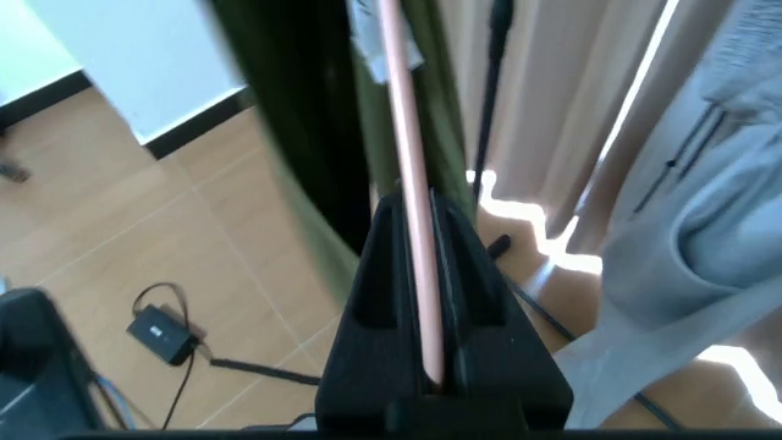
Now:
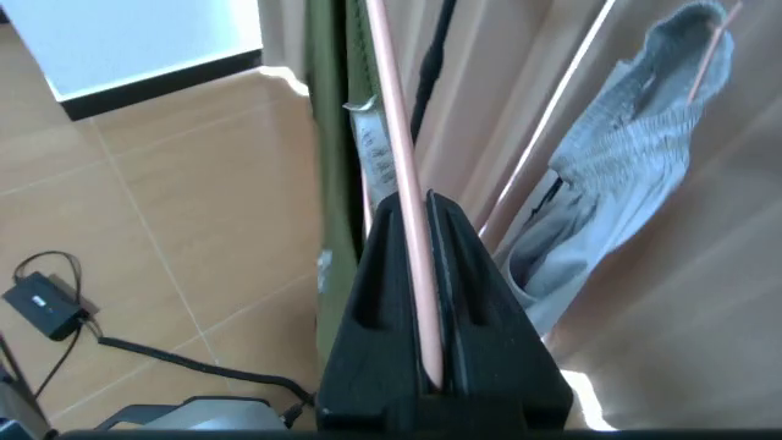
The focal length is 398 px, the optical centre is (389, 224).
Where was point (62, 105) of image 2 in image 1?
[146, 147]
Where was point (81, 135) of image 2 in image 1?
[165, 171]
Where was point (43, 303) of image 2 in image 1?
[159, 333]
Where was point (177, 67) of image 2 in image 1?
[237, 90]
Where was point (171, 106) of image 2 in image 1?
[238, 128]
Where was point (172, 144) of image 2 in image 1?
[245, 165]
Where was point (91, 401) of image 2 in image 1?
[213, 420]
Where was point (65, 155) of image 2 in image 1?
[156, 193]
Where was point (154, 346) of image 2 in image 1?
[260, 363]
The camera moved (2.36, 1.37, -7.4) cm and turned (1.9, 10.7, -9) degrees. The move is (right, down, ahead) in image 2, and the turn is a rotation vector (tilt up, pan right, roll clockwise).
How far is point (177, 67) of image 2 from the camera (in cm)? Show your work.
In image 1: (237, 90)
Lens distortion: small
With the camera's turn undone = (237, 90) rotated by (-1.9, -10.7, 9) degrees = (172, 63)
Parallax in x = 172 - 177 = -5 px, too small to triangulate
Depth by eye ≈ 168.0 cm
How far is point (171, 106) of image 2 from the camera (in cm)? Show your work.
In image 1: (238, 128)
Lens distortion: small
With the camera's turn undone = (238, 128) rotated by (-1.9, -10.7, 9) degrees = (166, 103)
Parallax in x = 166 - 171 = -5 px, too small to triangulate
Depth by eye ≈ 155.0 cm
